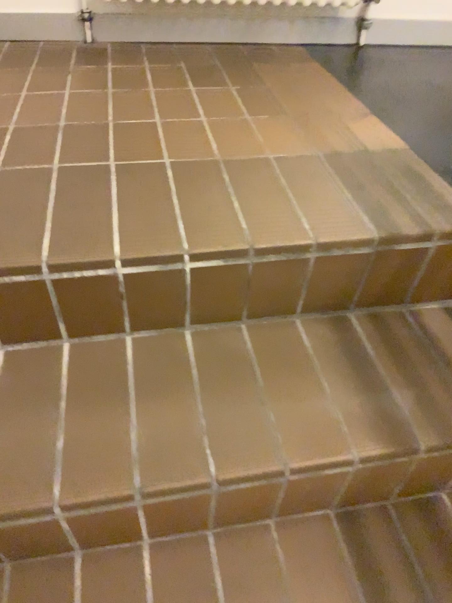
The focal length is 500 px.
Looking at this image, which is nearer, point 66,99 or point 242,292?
point 242,292

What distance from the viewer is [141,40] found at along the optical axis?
1.61 m

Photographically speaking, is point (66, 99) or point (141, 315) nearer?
point (141, 315)

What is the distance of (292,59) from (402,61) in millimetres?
344

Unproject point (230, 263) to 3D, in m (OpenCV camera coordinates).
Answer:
(0.01, -0.05, 0.80)

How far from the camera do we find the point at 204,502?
29.1 inches

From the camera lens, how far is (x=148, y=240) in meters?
0.79

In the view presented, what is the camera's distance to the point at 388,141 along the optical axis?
109 cm

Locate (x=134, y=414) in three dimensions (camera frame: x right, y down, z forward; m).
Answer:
(-0.14, 0.18, 0.77)

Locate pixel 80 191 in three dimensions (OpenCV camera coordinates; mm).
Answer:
(-256, -184, 890)

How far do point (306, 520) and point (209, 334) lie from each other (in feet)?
1.15

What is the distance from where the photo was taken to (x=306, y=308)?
938 mm

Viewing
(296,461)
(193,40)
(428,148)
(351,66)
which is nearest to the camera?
(296,461)

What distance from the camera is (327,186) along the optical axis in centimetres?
93

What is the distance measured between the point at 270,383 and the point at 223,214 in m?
0.29

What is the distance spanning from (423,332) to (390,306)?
76 millimetres

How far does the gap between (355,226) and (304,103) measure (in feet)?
1.77

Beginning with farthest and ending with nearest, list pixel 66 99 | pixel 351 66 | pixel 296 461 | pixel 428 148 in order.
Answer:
pixel 351 66, pixel 66 99, pixel 428 148, pixel 296 461

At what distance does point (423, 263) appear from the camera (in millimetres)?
885

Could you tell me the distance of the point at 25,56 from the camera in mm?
1472

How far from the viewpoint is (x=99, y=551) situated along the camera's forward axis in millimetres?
793

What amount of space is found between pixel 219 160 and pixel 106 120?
0.32 m

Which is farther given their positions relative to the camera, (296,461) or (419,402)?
(419,402)
